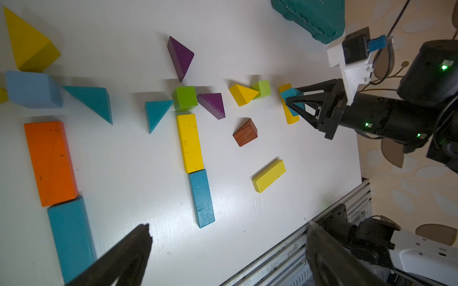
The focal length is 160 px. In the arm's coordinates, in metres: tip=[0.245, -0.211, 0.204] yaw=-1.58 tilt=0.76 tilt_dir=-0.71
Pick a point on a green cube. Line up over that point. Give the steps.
Green cube: at (185, 97)
Where the gripper would land: (167, 185)
Error right in the image ≈ 0.016 m
Error up in the image ≈ 0.127 m
Image right, in the arm's axes = (cos(yaw), sin(yaw)) = (cos(-1.58), sin(-1.58)) = (-0.009, -1.000)
Image up, in the arm's axes = (-sin(yaw), cos(yaw)) = (1.000, -0.009)
Move = error right × image right + error up × image up = 0.016 × (-0.009, -1.000) + 0.127 × (1.000, -0.009) = (0.127, -0.017) m
Goal = tip + move = (0.245, -0.211) + (0.127, -0.017) = (0.372, -0.228) m
Length of the move = √(0.127² + (-0.017)²) = 0.128 m
Already lined up (within 0.02 m)? 0.128 ≥ 0.02, so no
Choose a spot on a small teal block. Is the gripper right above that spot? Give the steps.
Small teal block: at (67, 215)
Where the gripper would land: (167, 185)
Error right in the image ≈ -0.114 m
Error up in the image ≈ -0.021 m
Image right, in the arm's axes = (cos(yaw), sin(yaw)) = (cos(-1.58), sin(-1.58)) = (-0.009, -1.000)
Image up, in the arm's axes = (-sin(yaw), cos(yaw)) = (1.000, -0.009)
Move = error right × image right + error up × image up = -0.114 × (-0.009, -1.000) + (-0.021) × (1.000, -0.009) = (-0.020, 0.114) m
Goal = tip + move = (0.245, -0.211) + (-0.020, 0.114) = (0.225, -0.097) m
Length of the move = √((-0.020)² + 0.114²) = 0.116 m
Lined up (within 0.02 m)? 0.116 ≥ 0.02, so no
